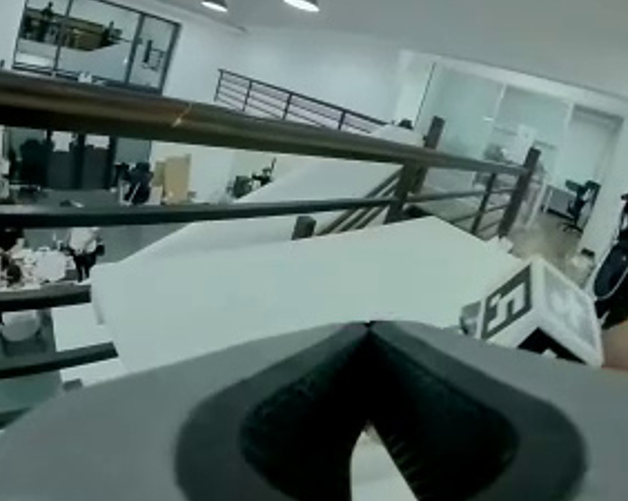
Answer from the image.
Determine whether the spot at column 428, row 159 is located at a distance greater than 3 ft from the camera. yes
depth check: the spot at column 81, row 241 vs the spot at column 624, row 43, which is farther spot at column 81, row 241
Work out how far the spot at column 108, row 274 is from the camera's viewpoint. Report lengths in feet. Number only. 1.6
Depth to the spot at column 361, row 3, please. Report lengths in feet. Number only. 12.7
How far is the spot at column 81, row 241 located from the spot at column 624, row 43 in feet? Number only. 22.9
Which is farther away in this picture, the spot at column 188, row 87 or the spot at column 544, row 341? spot at column 188, row 87
I'm wondering how far the spot at column 188, row 87 is from the spot at column 544, row 341. Report lengths in feet. Number only. 24.0
